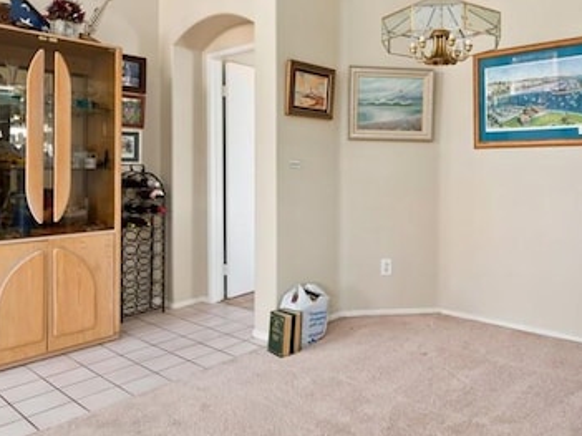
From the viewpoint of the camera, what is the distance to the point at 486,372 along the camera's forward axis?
3.00 m

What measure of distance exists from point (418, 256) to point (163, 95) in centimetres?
262

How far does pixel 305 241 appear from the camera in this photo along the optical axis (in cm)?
388

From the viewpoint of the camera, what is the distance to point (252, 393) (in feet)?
9.60

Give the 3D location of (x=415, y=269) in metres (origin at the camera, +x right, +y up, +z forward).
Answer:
(1.04, -0.42, 4.15)

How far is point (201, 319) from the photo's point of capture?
4362 millimetres

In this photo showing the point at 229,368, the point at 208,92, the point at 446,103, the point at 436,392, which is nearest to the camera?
the point at 436,392

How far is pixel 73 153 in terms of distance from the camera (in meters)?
3.83

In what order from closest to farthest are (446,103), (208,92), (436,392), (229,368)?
(436,392) < (229,368) < (446,103) < (208,92)

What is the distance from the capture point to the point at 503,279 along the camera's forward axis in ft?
12.3

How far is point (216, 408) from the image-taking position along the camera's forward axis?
9.15 ft

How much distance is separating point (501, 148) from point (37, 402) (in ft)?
10.9

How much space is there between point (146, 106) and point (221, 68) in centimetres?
73

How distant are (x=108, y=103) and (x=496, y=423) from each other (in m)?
3.23

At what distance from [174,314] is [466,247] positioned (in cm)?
248

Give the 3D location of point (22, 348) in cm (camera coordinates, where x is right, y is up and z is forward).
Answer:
(-160, -78, 355)

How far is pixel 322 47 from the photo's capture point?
385cm

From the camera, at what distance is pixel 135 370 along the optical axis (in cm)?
338

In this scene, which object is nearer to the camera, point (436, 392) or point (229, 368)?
point (436, 392)

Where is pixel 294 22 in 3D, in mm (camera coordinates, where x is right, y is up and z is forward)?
(32, 1438, 3636)

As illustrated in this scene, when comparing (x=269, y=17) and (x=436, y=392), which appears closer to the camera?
(x=436, y=392)

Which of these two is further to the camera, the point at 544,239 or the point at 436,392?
the point at 544,239

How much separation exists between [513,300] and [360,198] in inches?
56.2
